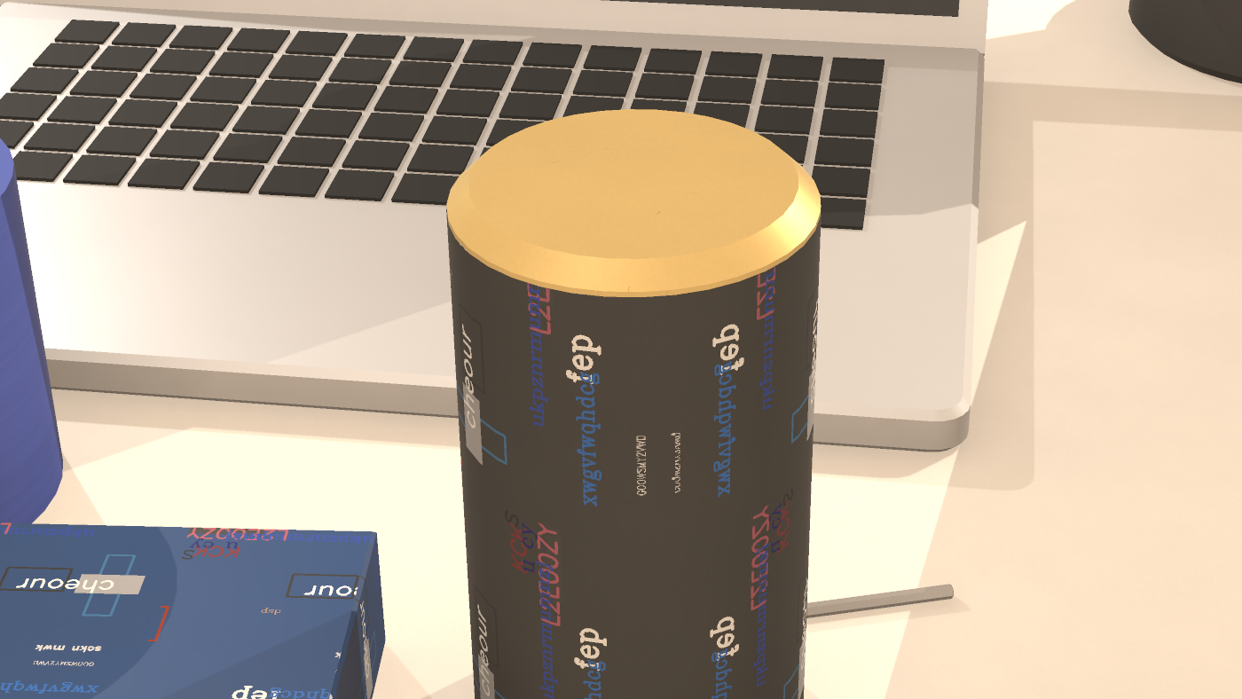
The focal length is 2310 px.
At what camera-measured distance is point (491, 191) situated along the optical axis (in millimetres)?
402

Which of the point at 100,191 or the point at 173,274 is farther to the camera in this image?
the point at 100,191

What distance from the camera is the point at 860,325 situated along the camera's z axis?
57.7 centimetres

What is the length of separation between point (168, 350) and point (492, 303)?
0.659 feet

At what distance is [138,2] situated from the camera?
0.76m

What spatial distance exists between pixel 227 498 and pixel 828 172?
0.20m

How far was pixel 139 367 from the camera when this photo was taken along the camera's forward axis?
0.57m

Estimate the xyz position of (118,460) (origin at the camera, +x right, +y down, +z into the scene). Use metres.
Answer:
(-0.120, 0.027, 0.551)

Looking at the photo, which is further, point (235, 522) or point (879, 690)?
point (235, 522)

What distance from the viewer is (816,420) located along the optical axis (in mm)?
548

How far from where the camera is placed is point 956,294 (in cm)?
59.1

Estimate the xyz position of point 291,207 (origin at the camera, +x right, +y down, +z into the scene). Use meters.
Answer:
(-0.091, -0.039, 0.637)

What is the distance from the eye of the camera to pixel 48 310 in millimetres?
589

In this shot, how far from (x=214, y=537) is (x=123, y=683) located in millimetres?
48

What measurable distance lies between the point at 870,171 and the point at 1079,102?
0.331 feet

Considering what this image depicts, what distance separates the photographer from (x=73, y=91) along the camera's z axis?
0.70 meters

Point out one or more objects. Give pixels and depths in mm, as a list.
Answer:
- can (636, 407): 391 mm
